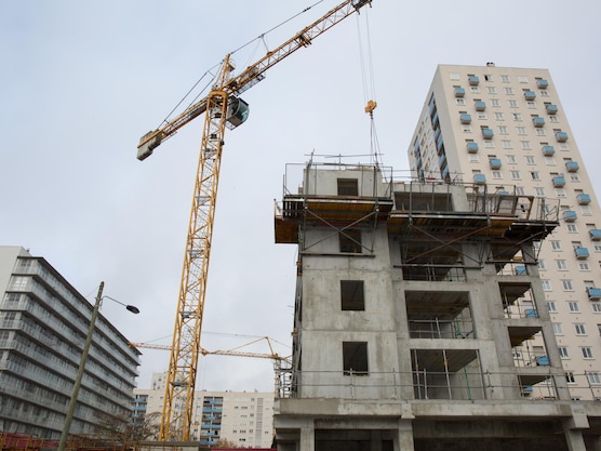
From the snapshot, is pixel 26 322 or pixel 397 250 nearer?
pixel 397 250

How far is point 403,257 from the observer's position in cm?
2841

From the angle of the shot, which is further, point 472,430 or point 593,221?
point 593,221

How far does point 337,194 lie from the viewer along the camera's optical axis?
28.2m

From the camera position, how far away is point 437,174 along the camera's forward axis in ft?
220

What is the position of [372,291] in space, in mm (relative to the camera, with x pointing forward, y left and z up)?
(24973, -3848, -3526)

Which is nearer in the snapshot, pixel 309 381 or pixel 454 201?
pixel 309 381

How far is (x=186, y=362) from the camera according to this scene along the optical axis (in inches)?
1652

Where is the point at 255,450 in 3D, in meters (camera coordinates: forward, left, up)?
(30.77, 2.94, -14.78)

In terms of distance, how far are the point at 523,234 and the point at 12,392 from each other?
209 feet

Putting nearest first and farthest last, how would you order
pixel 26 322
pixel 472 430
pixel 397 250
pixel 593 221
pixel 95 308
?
1. pixel 95 308
2. pixel 472 430
3. pixel 397 250
4. pixel 593 221
5. pixel 26 322

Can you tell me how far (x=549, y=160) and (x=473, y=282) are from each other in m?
40.5

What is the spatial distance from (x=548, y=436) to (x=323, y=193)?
1706cm

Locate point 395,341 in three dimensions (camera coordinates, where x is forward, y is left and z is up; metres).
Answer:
(23.48, -4.76, -5.82)

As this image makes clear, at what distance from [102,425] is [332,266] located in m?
68.6

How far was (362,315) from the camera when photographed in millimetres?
24196

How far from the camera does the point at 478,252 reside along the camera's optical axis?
27.8m

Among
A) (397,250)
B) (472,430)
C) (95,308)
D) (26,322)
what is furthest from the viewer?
(26,322)

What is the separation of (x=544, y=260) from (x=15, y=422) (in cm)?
6906

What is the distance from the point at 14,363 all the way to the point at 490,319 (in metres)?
61.4

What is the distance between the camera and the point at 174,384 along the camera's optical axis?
1584 inches

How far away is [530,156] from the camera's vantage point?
193 ft

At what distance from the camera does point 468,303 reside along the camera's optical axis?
27991mm
